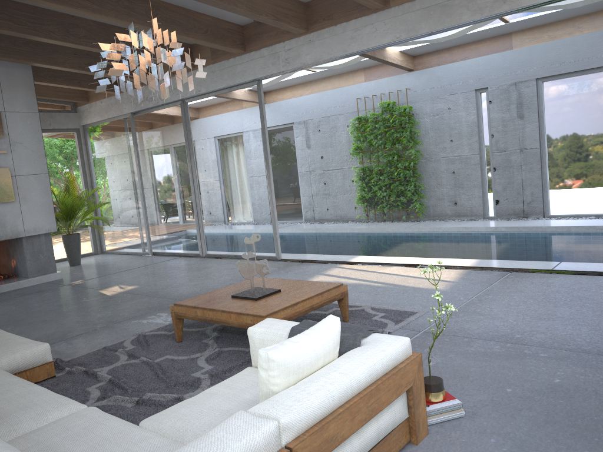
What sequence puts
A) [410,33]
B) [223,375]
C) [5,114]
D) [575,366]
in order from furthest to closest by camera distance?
[5,114] → [410,33] → [223,375] → [575,366]

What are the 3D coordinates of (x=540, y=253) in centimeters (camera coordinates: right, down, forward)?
(311, 36, 680)

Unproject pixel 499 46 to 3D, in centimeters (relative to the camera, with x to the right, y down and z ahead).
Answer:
(363, -330, 957)

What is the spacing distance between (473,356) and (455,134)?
7496 millimetres

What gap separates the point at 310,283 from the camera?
4623 millimetres

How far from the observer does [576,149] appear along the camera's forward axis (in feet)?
29.6

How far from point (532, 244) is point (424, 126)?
13.0 feet

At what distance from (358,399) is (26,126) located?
7.83 metres

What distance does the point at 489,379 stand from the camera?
3.12 meters

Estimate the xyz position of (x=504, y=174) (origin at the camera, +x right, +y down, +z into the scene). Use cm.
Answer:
(380, -96, 976)

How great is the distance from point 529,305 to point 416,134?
6.53 metres

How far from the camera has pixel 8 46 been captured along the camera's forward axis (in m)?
7.35

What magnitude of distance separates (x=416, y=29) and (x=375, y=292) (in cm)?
304

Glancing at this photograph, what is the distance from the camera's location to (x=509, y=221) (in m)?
9.48

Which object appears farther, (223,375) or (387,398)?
(223,375)

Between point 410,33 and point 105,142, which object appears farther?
point 105,142

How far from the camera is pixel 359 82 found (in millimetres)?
11555

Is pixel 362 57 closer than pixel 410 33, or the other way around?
pixel 410 33

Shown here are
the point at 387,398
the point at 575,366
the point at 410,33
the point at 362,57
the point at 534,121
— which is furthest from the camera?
the point at 362,57

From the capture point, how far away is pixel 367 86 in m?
11.3

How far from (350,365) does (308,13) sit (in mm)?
5723

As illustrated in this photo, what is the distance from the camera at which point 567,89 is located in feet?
29.4

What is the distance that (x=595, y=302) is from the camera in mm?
4358
